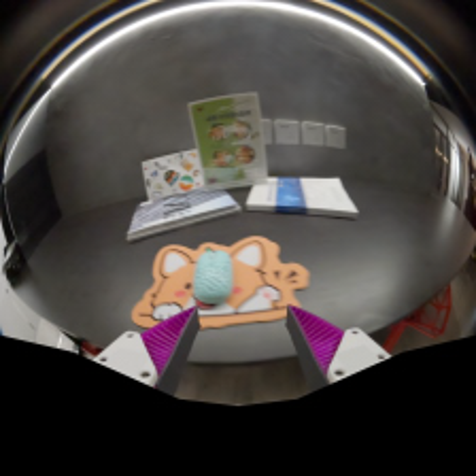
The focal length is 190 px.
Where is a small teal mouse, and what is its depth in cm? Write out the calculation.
Position in the image: (213, 270)
Edges: (194, 278), (232, 278)
Size in the image = 232 - 194 = 38 px
Physical size ≈ 5.5 cm
Distance from the camera = focal length * physical size / size in the image = 190 * 5.5 / 38 = 27.5 cm
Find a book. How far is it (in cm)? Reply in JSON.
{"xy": [307, 196], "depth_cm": 49.3}
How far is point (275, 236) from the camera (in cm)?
38.6
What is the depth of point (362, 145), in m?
0.577
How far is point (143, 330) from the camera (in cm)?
22.1
